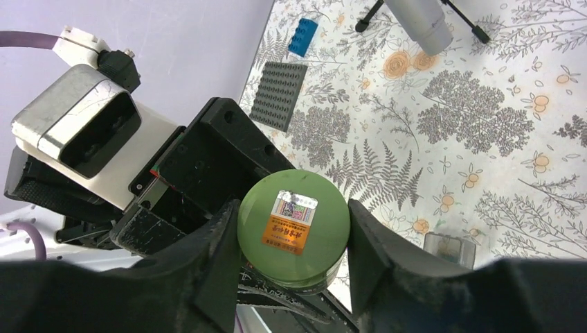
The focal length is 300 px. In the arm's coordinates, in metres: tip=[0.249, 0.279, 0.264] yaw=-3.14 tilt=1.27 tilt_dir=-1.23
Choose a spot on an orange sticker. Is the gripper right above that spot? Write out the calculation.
Orange sticker: at (286, 232)
Spot straight below the gripper: (473, 226)
Gap right in the picture ≈ 0.014 m (measured in the arm's xy plane; from this camera angle, the point appears left of the landing spot)
Gap up in the picture ≈ -0.014 m
Picture right, in the arm's axes = (cos(yaw), sin(yaw)) = (cos(-3.14), sin(-3.14)) = (-1.000, -0.002)
Picture up, in the arm's axes = (-sin(yaw), cos(yaw)) = (0.002, -1.000)
Move = gap right × picture right + gap up × picture up = 0.014 × (-1.000, -0.002) + (-0.014) × (0.002, -1.000) = (-0.014, 0.014) m
Goal = tip + move = (0.249, 0.279) + (-0.014, 0.014) = (0.235, 0.293) m
Distance to move = √((-0.014)² + 0.014²) = 0.01980 m
Lined up (within 0.02 m)? 0.01980 < 0.02, so yes
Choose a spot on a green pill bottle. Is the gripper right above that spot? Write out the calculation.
Green pill bottle: at (294, 216)
Spot straight below the gripper: (473, 226)
Gap right in the picture ≈ 0.016 m (measured in the arm's xy plane; from this camera angle, the point appears left of the landing spot)
Gap up in the picture ≈ -0.007 m (measured in the arm's xy plane; from this camera angle, the point appears above the landing spot)
Picture right, in the arm's axes = (cos(yaw), sin(yaw)) = (cos(-3.14), sin(-3.14)) = (-1.000, -0.002)
Picture up, in the arm's axes = (-sin(yaw), cos(yaw)) = (0.002, -1.000)
Move = gap right × picture right + gap up × picture up = 0.016 × (-1.000, -0.002) + (-0.007) × (0.002, -1.000) = (-0.016, 0.007) m
Goal = tip + move = (0.249, 0.279) + (-0.016, 0.007) = (0.233, 0.286) m
Distance to move = √((-0.016)² + 0.007²) = 0.017 m
Lined up (within 0.02 m)? 0.017 < 0.02, so yes
